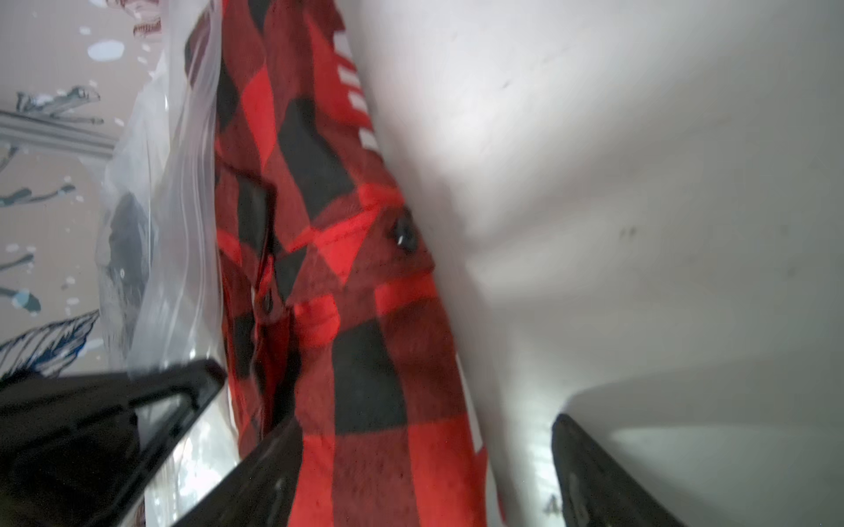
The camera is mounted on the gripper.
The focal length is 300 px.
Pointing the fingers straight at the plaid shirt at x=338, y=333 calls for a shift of 3.3 centimeters left and 1.3 centimeters up.
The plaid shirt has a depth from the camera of 11.5 centimeters.
